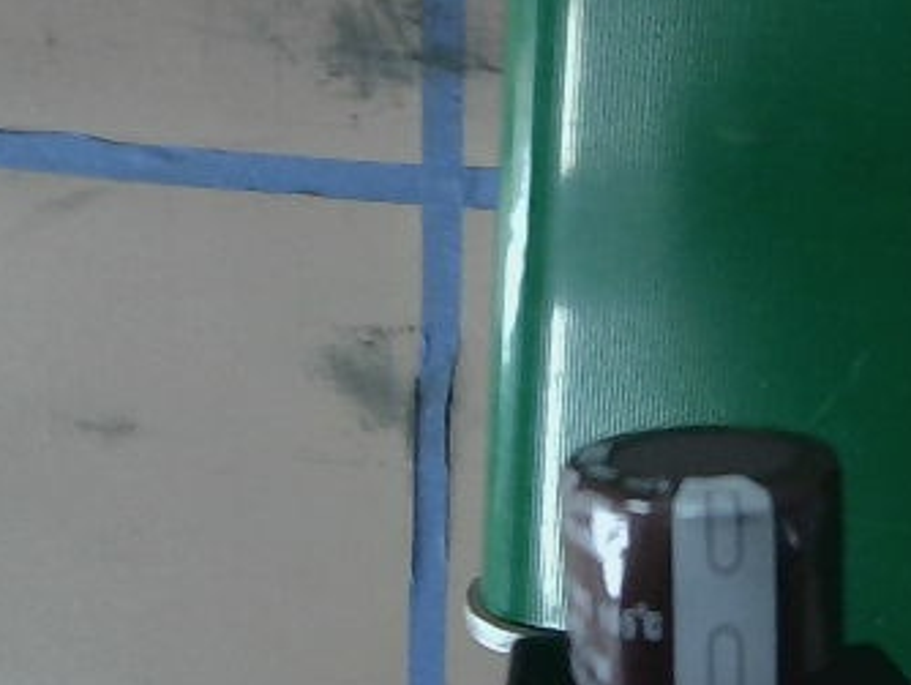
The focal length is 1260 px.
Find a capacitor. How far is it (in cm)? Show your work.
Position in the image: (696, 530)
Endpoints: (573, 672), (819, 668)
Span in the image = sqrt((819 - 573)^2 + (672 - 668)^2) = 246 px
Actual span ≈ 2.5 cm
Depth = focal length * actual span / span in the image = 1260 * 2.5 / 246 = 12.8 cm
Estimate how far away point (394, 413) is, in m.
0.33
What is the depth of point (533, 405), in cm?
24.5
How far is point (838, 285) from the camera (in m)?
0.23
